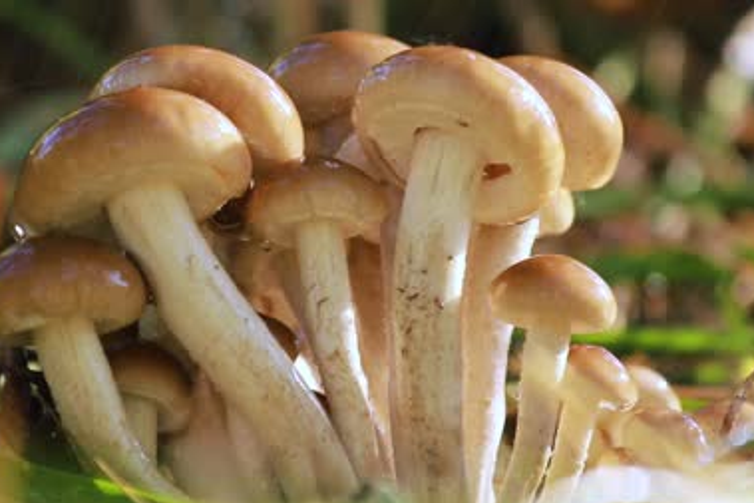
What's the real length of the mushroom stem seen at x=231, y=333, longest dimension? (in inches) 2.9 in
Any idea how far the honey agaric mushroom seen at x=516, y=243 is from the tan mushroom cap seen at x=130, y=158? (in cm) 9.2 cm
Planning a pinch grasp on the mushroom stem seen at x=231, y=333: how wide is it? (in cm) 1.5 cm
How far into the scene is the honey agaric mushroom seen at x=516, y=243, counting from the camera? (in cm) 40.4 cm
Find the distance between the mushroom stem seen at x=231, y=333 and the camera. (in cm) 37.7 cm
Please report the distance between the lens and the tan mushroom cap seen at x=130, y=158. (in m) 0.358 m
